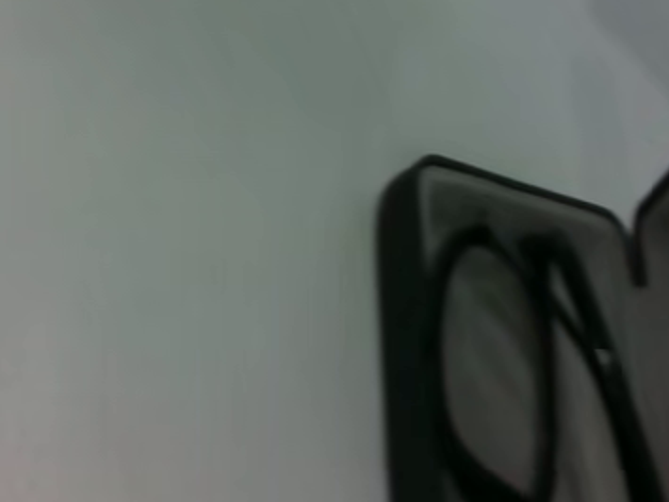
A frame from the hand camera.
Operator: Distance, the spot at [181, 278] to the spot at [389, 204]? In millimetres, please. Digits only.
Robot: 53
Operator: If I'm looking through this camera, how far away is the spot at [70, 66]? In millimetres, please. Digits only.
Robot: 222
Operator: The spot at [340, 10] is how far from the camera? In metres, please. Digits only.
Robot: 0.271
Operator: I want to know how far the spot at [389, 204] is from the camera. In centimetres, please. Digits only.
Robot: 24.8
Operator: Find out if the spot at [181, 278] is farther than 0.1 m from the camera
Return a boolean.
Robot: true
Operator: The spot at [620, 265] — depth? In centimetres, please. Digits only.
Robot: 26.8
